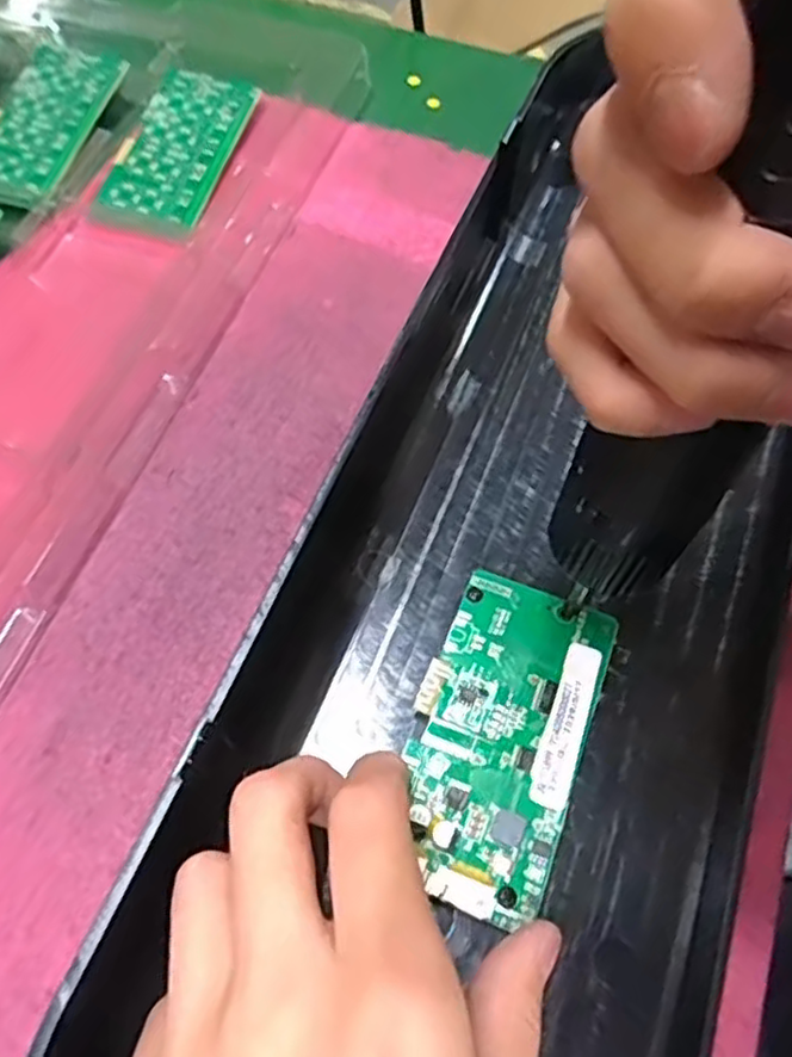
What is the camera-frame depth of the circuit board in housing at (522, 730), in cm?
22.8
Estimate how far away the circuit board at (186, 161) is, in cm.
36.1
